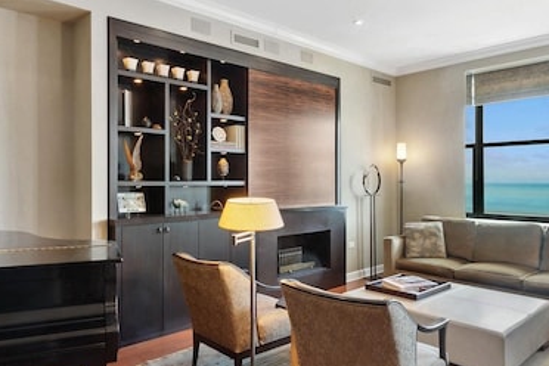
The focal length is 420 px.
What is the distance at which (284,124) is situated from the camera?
4.88 metres

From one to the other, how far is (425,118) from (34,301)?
5.63 metres

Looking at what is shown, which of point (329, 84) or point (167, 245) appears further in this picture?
point (329, 84)

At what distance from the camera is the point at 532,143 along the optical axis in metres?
5.25

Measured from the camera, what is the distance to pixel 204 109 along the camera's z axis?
13.9ft

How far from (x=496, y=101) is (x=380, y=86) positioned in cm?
159

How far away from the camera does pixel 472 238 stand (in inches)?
199

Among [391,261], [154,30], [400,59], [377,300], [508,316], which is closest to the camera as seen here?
[377,300]

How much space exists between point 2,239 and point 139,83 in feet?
6.47

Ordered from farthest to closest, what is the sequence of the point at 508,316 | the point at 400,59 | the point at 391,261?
1. the point at 400,59
2. the point at 391,261
3. the point at 508,316

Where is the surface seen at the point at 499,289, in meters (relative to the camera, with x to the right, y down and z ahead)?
(2.32, 1.10, 4.40)

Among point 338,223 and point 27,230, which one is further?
point 338,223

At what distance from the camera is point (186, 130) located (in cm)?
422

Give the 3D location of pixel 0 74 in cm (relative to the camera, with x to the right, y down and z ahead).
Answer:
(-221, -88, 329)

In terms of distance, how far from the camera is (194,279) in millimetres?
2840

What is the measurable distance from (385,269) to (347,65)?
2.77m

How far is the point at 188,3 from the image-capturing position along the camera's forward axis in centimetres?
389

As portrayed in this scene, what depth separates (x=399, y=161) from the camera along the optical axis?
636 cm

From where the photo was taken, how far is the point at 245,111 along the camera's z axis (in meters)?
4.52

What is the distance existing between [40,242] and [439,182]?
517 centimetres

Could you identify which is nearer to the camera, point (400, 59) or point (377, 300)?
point (377, 300)

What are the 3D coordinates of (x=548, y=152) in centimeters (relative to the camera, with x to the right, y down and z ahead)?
(333, -38, 515)

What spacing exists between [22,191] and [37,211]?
209 mm
